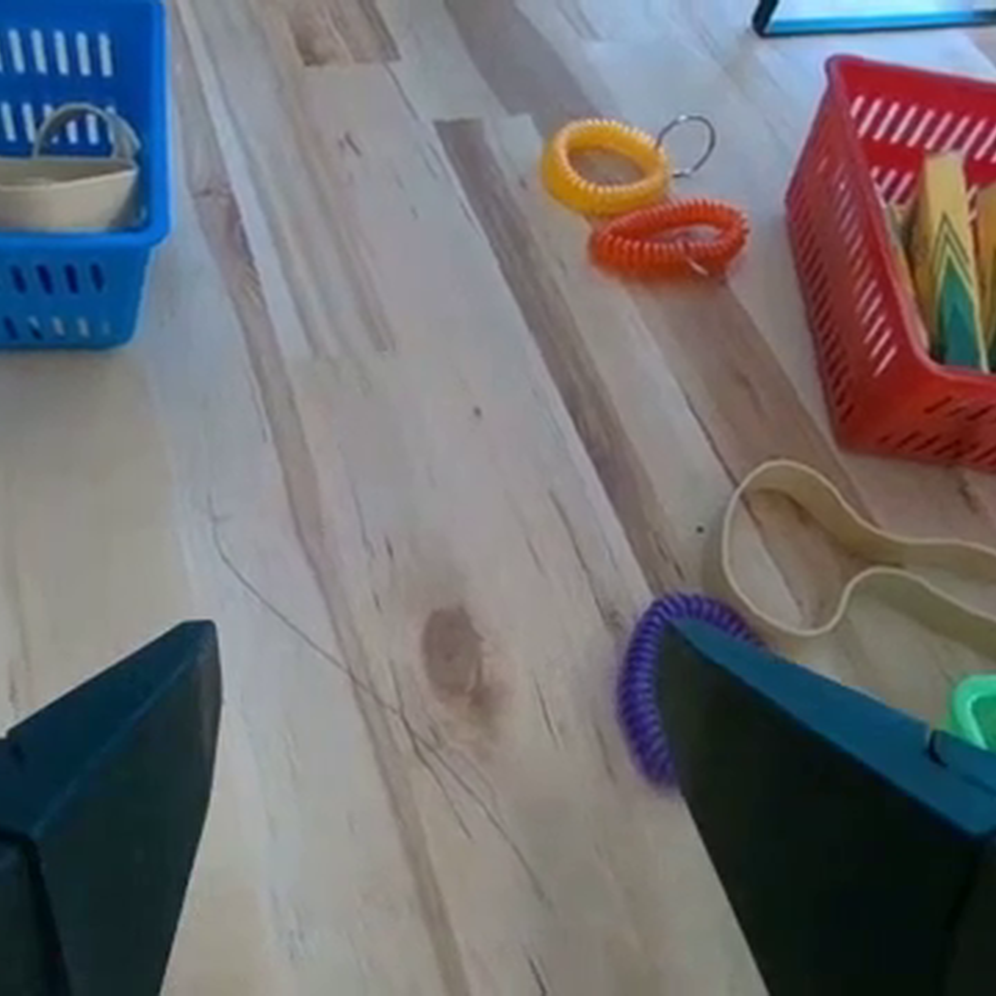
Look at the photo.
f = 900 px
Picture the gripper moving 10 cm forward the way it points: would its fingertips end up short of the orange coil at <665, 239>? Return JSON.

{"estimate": true}

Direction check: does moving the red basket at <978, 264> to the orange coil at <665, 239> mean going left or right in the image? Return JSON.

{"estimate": "left"}

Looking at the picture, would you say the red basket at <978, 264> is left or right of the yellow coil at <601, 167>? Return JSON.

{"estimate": "right"}

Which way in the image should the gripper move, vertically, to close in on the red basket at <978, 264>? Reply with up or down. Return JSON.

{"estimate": "up"}

